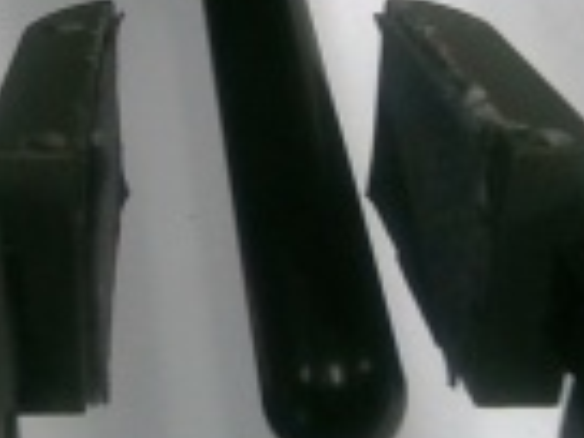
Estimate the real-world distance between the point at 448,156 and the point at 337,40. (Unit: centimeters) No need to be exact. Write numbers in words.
twelve centimetres

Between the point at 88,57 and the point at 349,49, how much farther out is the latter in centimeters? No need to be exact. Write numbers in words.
eleven centimetres

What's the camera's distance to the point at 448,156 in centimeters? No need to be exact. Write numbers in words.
eight centimetres

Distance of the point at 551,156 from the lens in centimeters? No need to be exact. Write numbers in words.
eight centimetres

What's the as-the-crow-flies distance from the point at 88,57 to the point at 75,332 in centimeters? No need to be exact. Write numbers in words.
three centimetres

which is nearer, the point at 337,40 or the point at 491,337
the point at 491,337

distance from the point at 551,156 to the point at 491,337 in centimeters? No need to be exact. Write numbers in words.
two centimetres

